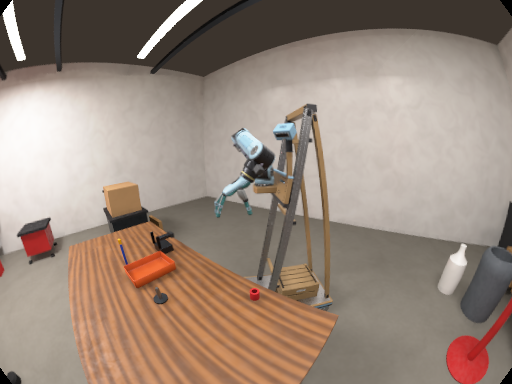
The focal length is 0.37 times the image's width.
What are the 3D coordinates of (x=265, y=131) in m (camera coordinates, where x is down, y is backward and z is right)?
(-1.405, -4.188, 0.221)

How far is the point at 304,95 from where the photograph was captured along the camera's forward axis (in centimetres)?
342.0

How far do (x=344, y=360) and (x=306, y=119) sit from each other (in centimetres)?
174.4

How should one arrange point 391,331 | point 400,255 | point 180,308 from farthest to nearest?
point 400,255, point 391,331, point 180,308

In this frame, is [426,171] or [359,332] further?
[426,171]

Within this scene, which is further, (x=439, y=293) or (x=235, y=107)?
(x=235, y=107)

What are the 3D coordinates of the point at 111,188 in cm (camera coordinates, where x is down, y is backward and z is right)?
(-5.4, -229.8, -223.9)

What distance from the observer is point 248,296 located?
728 millimetres

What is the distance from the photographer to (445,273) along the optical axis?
117.2cm

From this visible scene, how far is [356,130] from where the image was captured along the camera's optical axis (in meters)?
2.965

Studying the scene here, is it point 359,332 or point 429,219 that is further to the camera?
point 429,219

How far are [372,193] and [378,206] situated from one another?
0.904 feet

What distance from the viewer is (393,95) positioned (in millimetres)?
2359

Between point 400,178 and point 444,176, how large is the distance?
0.905 meters

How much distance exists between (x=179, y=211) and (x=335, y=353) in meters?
4.419

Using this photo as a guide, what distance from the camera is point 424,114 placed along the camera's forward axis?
2081 mm

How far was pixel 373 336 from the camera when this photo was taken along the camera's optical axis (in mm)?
1019

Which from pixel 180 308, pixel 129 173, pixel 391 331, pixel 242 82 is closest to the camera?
pixel 180 308

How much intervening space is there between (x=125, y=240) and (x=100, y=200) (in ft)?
11.234

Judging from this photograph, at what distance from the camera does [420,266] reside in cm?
172.0

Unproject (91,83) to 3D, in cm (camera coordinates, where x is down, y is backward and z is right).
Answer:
(-251.8, -260.3, -381.8)

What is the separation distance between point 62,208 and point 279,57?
19.764 feet

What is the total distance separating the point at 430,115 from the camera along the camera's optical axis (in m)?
2.009
